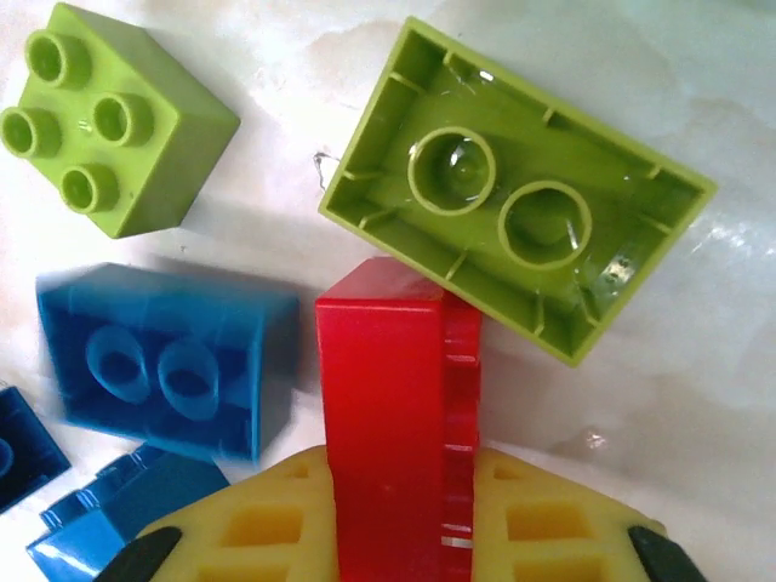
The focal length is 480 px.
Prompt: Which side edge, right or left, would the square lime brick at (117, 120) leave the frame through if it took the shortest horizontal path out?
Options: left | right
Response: left

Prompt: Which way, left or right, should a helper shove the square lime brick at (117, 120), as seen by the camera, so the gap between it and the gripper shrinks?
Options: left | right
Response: right

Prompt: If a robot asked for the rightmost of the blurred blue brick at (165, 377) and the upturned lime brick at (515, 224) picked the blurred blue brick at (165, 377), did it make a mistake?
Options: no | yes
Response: yes

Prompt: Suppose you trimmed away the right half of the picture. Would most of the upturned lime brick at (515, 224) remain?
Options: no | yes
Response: no

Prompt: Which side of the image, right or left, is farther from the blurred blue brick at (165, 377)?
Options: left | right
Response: right

